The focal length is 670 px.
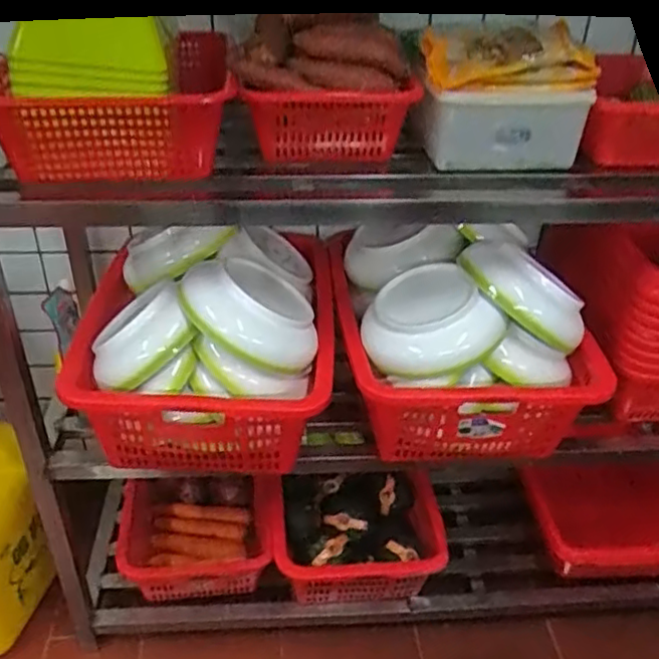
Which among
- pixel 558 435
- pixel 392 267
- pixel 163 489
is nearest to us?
pixel 558 435

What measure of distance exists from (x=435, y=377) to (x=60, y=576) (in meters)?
0.929

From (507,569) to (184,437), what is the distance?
2.881ft

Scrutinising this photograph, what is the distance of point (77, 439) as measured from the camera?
1.215 m

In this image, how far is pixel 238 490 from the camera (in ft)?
5.318

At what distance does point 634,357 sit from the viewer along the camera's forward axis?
3.787 feet

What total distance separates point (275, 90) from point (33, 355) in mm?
1142

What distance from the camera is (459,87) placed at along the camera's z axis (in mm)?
916

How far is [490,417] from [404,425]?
0.136 metres

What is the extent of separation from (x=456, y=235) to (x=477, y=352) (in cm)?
27.6

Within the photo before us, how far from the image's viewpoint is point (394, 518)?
1.425 meters

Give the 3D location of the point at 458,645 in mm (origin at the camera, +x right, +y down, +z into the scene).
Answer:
(281, 688, 1456)

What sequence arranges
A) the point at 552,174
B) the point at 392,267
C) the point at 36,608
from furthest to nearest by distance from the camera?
the point at 36,608 > the point at 392,267 > the point at 552,174

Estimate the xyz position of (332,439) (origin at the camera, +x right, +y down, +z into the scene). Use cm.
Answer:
(0.5, 20.9, 127.3)

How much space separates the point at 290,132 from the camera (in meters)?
0.932

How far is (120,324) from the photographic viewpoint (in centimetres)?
106.6

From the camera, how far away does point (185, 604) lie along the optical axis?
140.6cm

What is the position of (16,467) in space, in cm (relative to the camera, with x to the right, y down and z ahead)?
(-66.4, 29.3, 140.8)

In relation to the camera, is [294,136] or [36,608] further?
[36,608]

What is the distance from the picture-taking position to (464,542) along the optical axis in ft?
5.150

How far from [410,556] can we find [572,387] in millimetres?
536

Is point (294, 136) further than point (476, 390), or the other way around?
point (476, 390)

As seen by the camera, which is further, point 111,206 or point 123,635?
point 123,635
